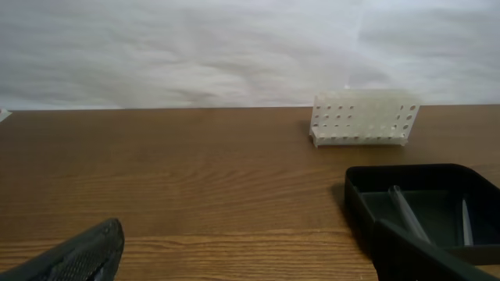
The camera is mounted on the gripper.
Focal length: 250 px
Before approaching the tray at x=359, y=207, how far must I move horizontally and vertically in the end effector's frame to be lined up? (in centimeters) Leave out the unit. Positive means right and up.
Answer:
13.5, -13.4
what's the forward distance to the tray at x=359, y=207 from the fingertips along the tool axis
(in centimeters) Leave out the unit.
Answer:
17.3
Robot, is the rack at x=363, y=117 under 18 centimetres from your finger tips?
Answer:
no
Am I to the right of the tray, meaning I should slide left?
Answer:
no
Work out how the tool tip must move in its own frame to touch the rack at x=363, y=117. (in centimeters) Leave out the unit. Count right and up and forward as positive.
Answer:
20.5, -9.0, 36.4
